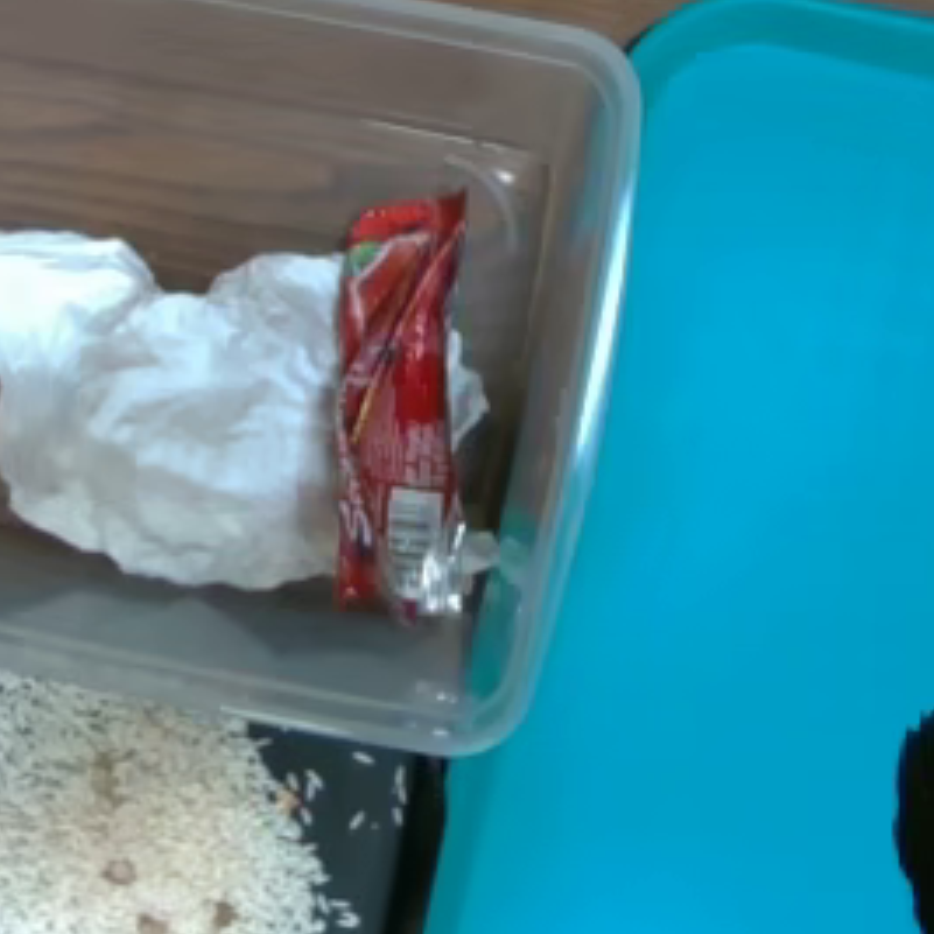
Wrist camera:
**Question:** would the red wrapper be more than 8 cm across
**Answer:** Nope

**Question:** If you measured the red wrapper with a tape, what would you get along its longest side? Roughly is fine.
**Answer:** Best guess, 13 cm.

